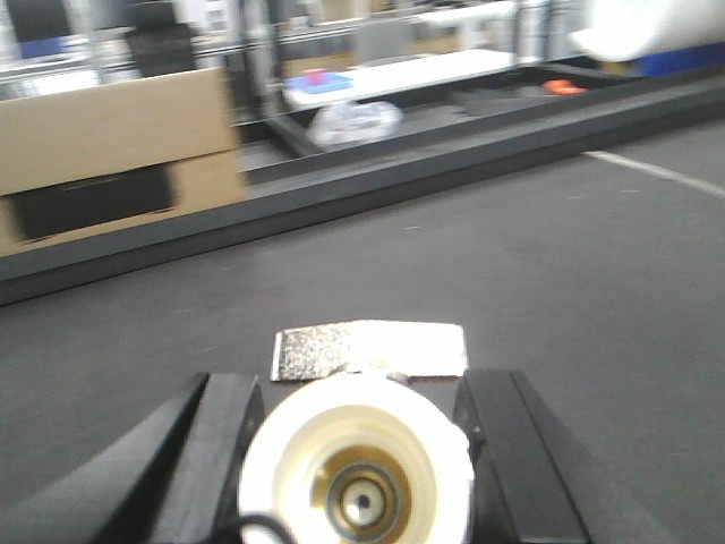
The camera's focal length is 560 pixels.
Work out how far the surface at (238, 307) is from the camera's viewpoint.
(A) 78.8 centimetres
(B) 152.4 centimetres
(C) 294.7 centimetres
(A) 78.8 centimetres

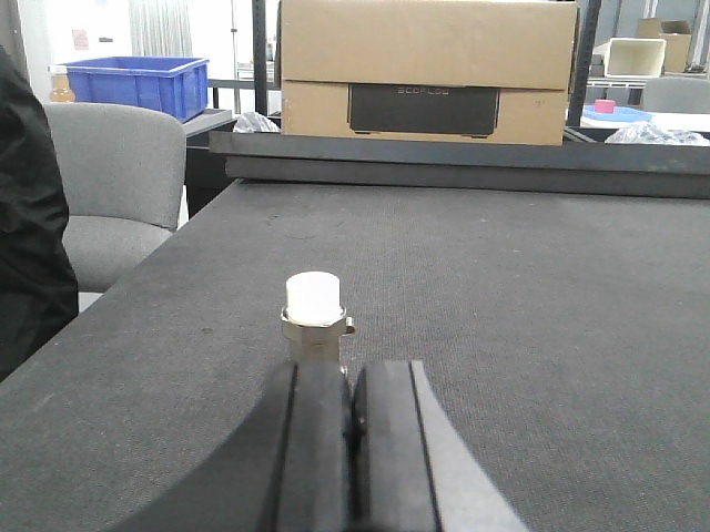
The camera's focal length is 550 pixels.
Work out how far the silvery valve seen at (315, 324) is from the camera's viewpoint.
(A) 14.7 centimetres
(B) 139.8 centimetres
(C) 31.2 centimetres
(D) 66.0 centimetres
(C) 31.2 centimetres

